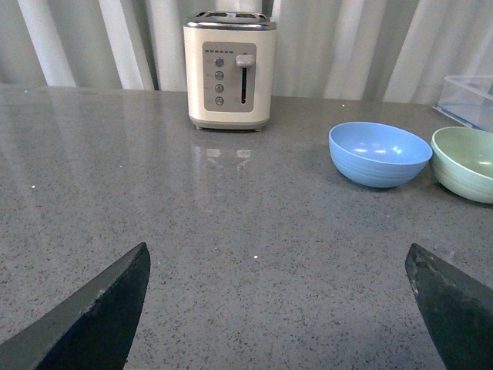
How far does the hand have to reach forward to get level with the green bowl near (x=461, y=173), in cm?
26.9 cm
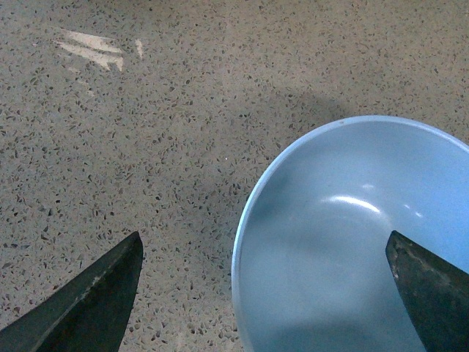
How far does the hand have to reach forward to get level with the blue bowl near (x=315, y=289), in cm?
2.5 cm
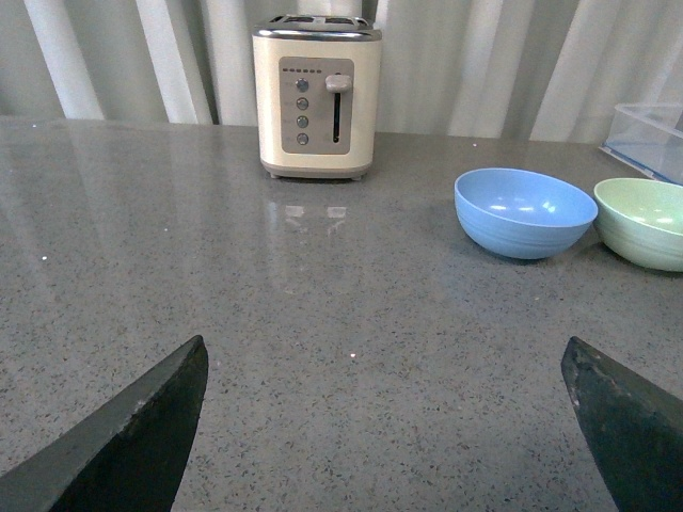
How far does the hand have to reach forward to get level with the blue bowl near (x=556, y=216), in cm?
33.3 cm
